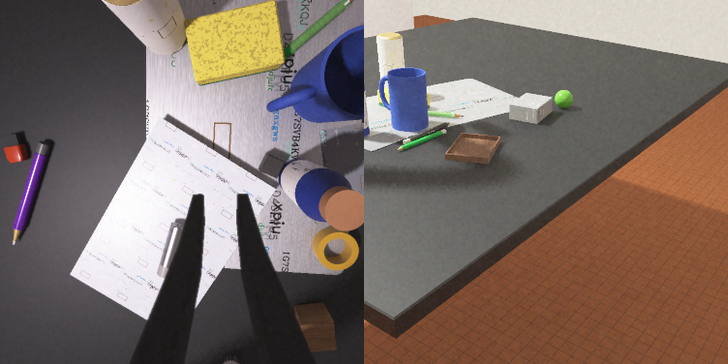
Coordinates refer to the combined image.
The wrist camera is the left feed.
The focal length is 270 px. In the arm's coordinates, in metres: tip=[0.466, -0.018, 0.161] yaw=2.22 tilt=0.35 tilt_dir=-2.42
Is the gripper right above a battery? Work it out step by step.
Battery: at (169, 248)
Spot straight below the gripper: (225, 153)
Offset right in the picture ≈ -0.065 m
Offset up in the picture ≈ -0.105 m
Picture right, in the arm's axes = (cos(yaw), sin(yaw)) = (cos(2.22), sin(2.22)) = (-0.605, 0.797)
Picture up, in the arm's axes = (-sin(yaw), cos(yaw)) = (-0.797, -0.605)
Move = offset right * picture right + offset up * picture up = -0.065 * (-0.605, 0.797) + (-0.105) * (-0.797, -0.605) = (0.123, 0.012) m
New position = tip + move = (0.466, -0.018) + (0.123, 0.012) = (0.589, -0.006) m
Length of the move = sqrt(0.123^2 + 0.012^2) = 0.124 m
Lined up (within 0.02 m)? 0.124 >= 0.02, so no
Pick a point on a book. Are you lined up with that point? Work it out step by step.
Book: at (163, 202)
Spot straight below the gripper: (225, 153)
Offset right in the picture ≈ -0.074 m
Offset up in the picture ≈ -0.057 m
Picture right, in the arm's axes = (cos(yaw), sin(yaw)) = (cos(2.22), sin(2.22)) = (-0.605, 0.797)
Picture up, in the arm's axes = (-sin(yaw), cos(yaw)) = (-0.797, -0.605)
Move = offset right * picture right + offset up * picture up = -0.074 * (-0.605, 0.797) + (-0.057) * (-0.797, -0.605) = (0.090, -0.024) m
New position = tip + move = (0.466, -0.018) + (0.090, -0.024) = (0.556, -0.042) m
Length of the move = sqrt(0.090^2 + (-0.024)^2) = 0.093 m
Lined up (within 0.02 m)? 0.093 >= 0.02, so no
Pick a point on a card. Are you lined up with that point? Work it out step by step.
Card: at (350, 155)
Spot straight below the gripper: (225, 153)
Offset right in the picture ≈ 0.145 m
Offset up in the picture ≈ -0.002 m
Picture right, in the arm's axes = (cos(yaw), sin(yaw)) = (cos(2.22), sin(2.22)) = (-0.605, 0.797)
Picture up, in the arm's axes = (-sin(yaw), cos(yaw)) = (-0.797, -0.605)
Move = offset right * picture right + offset up * picture up = 0.145 * (-0.605, 0.797) + (-0.002) * (-0.797, -0.605) = (-0.086, 0.117) m
New position = tip + move = (0.466, -0.018) + (-0.086, 0.117) = (0.380, 0.099) m
Length of the move = sqrt((-0.086)^2 + 0.117^2) = 0.145 m
Lined up (within 0.02 m)? 0.145 >= 0.02, so no
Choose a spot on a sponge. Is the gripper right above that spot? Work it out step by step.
Sponge: at (235, 43)
Spot straight below the gripper: (225, 153)
Offset right in the picture ≈ 0.011 m
Offset up in the picture ≈ 0.116 m
Picture right, in the arm's axes = (cos(yaw), sin(yaw)) = (cos(2.22), sin(2.22)) = (-0.605, 0.797)
Picture up, in the arm's axes = (-sin(yaw), cos(yaw)) = (-0.797, -0.605)
Move = offset right * picture right + offset up * picture up = 0.011 * (-0.605, 0.797) + 0.116 * (-0.797, -0.605) = (-0.099, -0.061) m
New position = tip + move = (0.466, -0.018) + (-0.099, -0.061) = (0.367, -0.079) m
Length of the move = sqrt((-0.099)^2 + (-0.061)^2) = 0.116 m
Lined up (within 0.02 m)? 0.116 >= 0.02, so no
